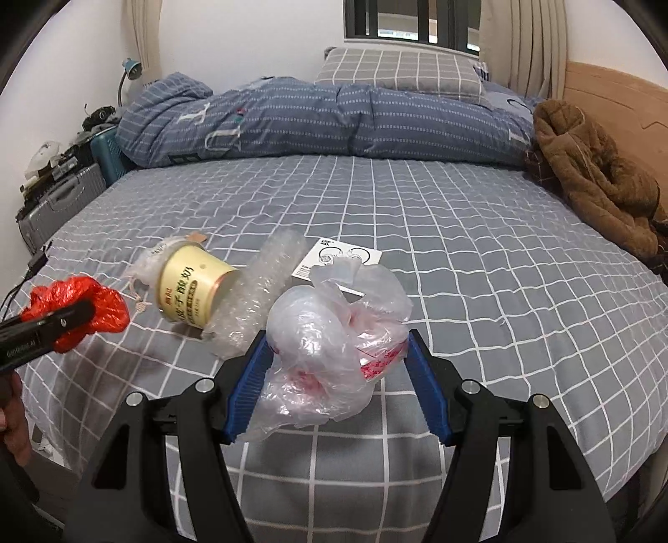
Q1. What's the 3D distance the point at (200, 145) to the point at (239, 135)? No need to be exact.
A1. Roughly 0.17 metres in a straight line.

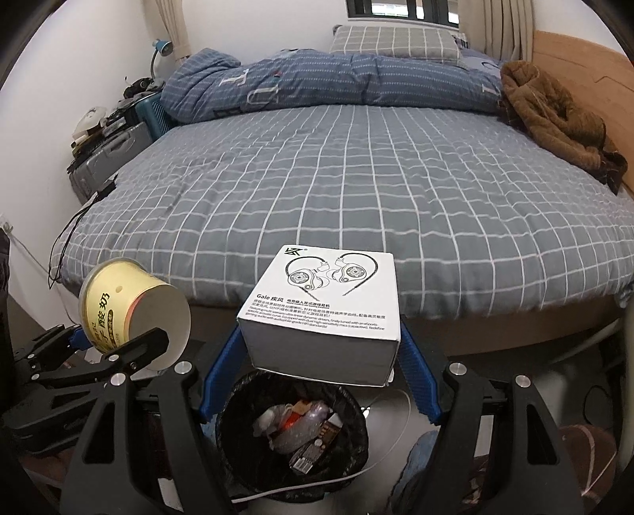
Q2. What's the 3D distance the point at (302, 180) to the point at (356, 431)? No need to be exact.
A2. Roughly 0.44 metres in a straight line.

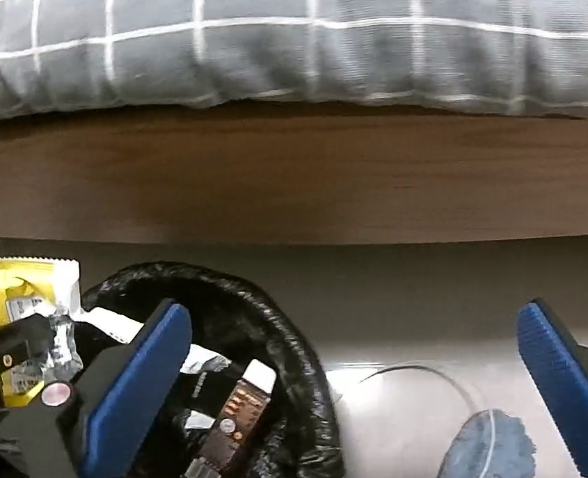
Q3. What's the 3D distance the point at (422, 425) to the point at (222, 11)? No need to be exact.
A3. Roughly 0.54 metres in a straight line.

